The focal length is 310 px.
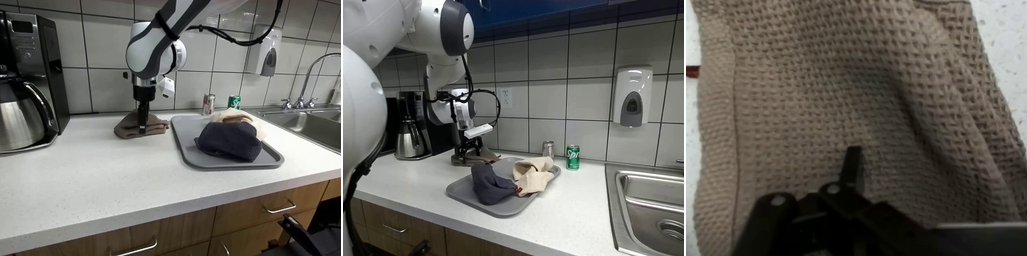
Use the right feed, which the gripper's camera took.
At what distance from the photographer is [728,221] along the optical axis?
0.523 feet

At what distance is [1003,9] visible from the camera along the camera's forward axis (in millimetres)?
144

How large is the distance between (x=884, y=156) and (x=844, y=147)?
21 millimetres

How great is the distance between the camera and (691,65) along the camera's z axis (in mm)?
188

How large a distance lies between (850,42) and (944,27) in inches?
1.71

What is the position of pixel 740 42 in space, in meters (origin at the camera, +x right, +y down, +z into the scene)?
(-0.059, -0.044, 0.165)

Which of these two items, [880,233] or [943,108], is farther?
[943,108]

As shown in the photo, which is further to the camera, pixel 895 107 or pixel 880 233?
pixel 895 107

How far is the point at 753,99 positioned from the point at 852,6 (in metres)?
0.069

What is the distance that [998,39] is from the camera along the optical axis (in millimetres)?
149

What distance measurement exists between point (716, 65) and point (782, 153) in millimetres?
56

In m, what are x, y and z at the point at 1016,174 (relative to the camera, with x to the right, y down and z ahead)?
(0.079, 0.023, 0.147)

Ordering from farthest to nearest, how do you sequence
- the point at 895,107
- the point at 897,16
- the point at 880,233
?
the point at 895,107, the point at 897,16, the point at 880,233

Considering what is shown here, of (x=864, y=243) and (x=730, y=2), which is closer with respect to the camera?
(x=864, y=243)

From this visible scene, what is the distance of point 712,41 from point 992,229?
15.7cm

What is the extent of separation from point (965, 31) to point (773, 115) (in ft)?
0.333

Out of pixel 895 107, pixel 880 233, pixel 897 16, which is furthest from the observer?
pixel 895 107

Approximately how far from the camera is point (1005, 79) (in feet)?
0.511

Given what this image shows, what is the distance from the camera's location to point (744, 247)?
0.293ft

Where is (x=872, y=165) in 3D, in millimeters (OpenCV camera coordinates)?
(9, 20, 165)

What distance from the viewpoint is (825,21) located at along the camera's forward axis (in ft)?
0.472

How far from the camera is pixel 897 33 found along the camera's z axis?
0.423ft

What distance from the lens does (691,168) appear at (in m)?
0.217
